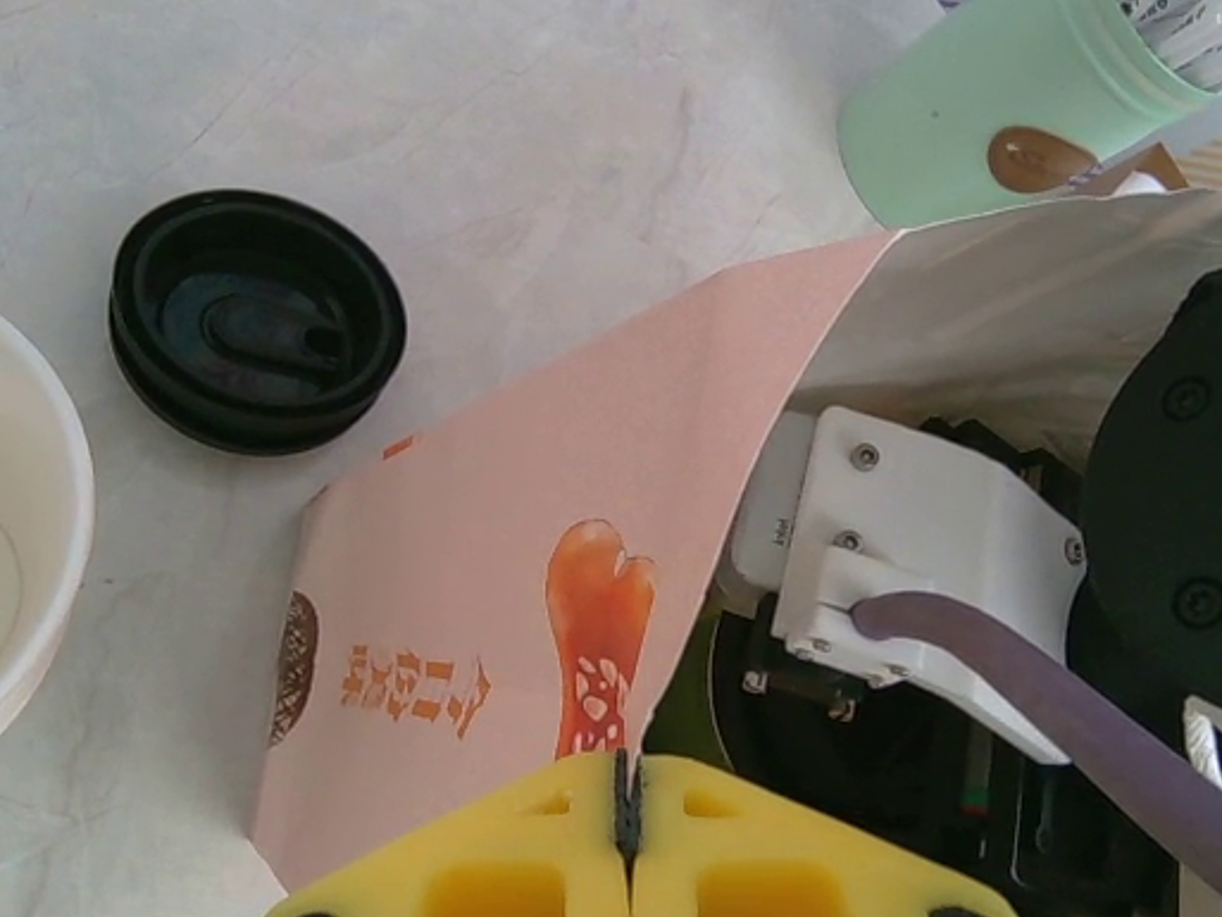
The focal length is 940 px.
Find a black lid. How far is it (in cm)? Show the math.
Location: (258, 327)
Edges: (110, 322), (403, 322)
Span in the image = 403 − 110 = 293 px
True span ≈ 8.9 cm
Depth = focal length × true span ÷ span in the image = 940 × 8.9 ÷ 293 = 28.6 cm
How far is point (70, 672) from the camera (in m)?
0.28
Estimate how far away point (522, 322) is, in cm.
38.5
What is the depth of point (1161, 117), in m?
0.41
